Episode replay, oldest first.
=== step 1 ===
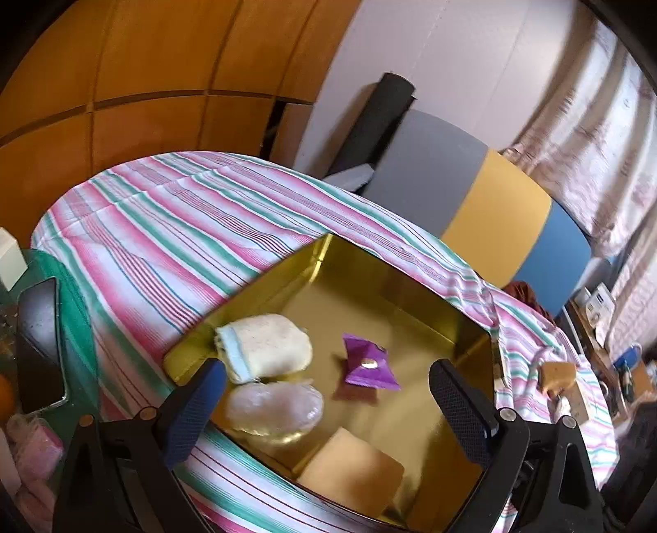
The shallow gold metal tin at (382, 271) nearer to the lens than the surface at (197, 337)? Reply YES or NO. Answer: NO
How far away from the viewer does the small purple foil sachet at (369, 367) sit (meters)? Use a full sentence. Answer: The small purple foil sachet at (369, 367) is at a depth of 0.221 meters.
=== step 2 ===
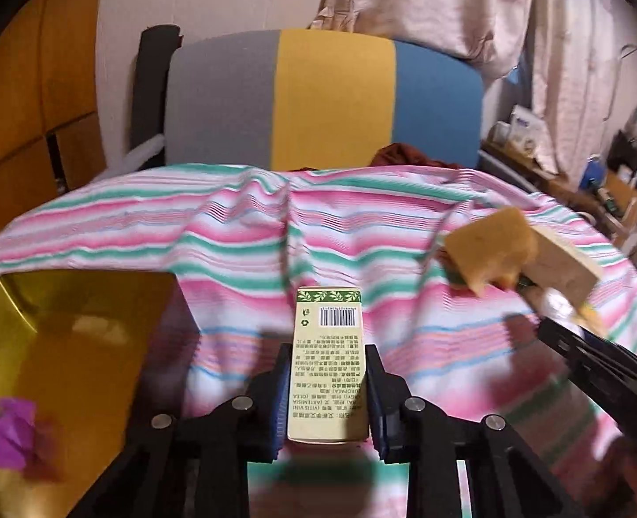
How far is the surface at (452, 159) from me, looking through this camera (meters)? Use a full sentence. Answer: The surface at (452, 159) sits 0.847 meters from the camera.
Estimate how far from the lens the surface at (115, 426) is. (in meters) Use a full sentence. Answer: From the viewpoint of this photo, the surface at (115, 426) is 0.077 meters away.
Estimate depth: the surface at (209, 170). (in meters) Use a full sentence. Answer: Seen from the camera, the surface at (209, 170) lies at a depth of 0.363 meters.
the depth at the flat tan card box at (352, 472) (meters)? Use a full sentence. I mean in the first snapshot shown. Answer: The flat tan card box at (352, 472) is at a depth of 0.139 meters.
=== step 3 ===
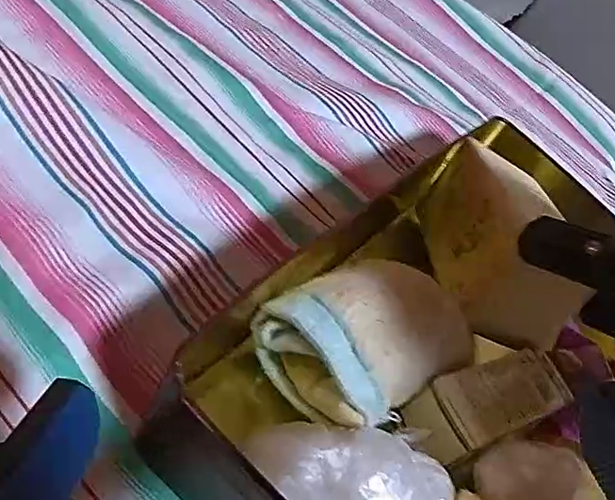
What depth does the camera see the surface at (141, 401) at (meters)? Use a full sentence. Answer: The photo places the surface at (141, 401) at a depth of 0.185 meters.
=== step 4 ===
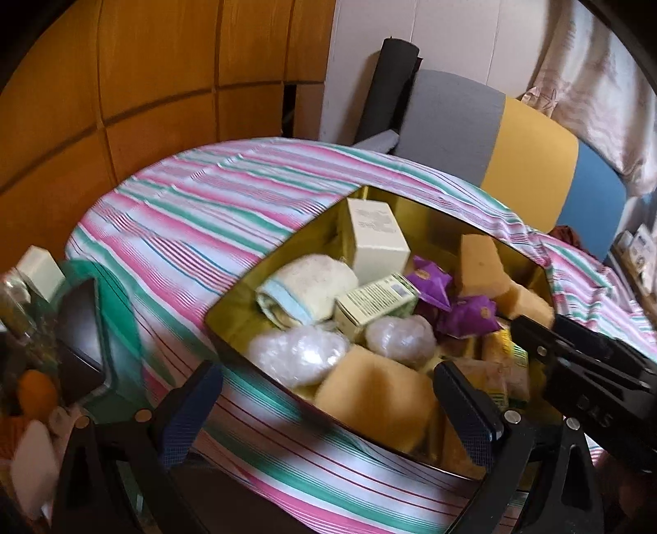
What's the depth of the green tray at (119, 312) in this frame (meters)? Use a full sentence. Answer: From the lens, the green tray at (119, 312) is about 0.205 meters away.
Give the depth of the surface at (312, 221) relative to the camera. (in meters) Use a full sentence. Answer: From where the picture was taken, the surface at (312, 221) is about 0.241 meters away.
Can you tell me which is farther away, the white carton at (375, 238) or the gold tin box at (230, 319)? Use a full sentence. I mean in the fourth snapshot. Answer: From the camera's viewpoint, the farther of the white carton at (375, 238) and the gold tin box at (230, 319) is the white carton.
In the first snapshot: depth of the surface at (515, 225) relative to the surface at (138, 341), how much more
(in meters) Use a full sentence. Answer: The extra depth of the surface at (515, 225) over the surface at (138, 341) is 0.626 meters.
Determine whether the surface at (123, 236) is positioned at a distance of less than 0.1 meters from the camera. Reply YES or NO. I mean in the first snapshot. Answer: NO
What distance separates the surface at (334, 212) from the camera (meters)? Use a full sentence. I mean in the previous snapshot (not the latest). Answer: The photo places the surface at (334, 212) at a depth of 0.294 meters.
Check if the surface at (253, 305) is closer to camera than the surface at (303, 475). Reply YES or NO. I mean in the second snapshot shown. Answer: NO
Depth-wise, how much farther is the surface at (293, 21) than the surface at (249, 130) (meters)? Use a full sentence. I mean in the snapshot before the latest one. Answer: The range offset of the surface at (293, 21) beyond the surface at (249, 130) is 0.100 meters.
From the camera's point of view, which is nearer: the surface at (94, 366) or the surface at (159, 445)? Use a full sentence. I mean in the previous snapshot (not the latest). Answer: Checking the surface at (94, 366) against the surface at (159, 445), the one with less depth is the surface at (159, 445).
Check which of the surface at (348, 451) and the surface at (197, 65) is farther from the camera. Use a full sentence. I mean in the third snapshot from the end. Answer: Of the surface at (348, 451) and the surface at (197, 65), the one farther from the camera is the surface at (197, 65).
